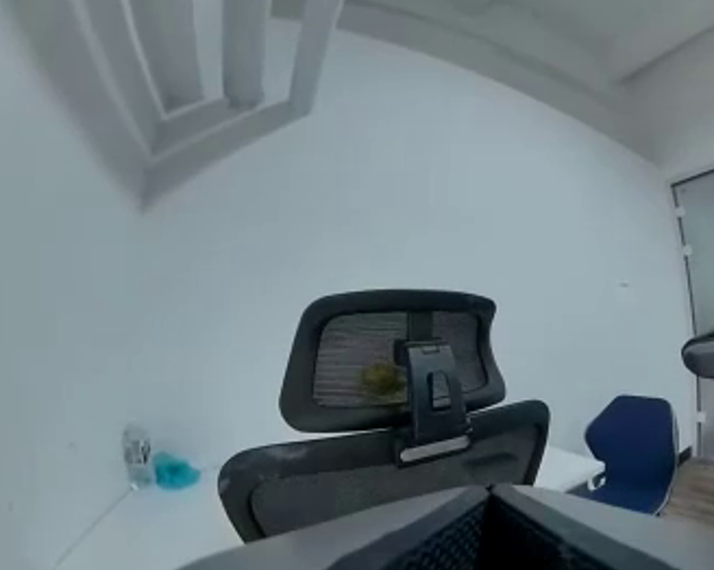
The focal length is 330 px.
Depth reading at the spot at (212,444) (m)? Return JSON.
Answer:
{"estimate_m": 1.0}
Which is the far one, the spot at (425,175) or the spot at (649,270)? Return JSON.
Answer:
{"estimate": "spot at (649,270)"}
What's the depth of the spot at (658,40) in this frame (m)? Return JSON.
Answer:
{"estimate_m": 1.4}
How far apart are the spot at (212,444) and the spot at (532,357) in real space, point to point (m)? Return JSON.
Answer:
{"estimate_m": 1.2}
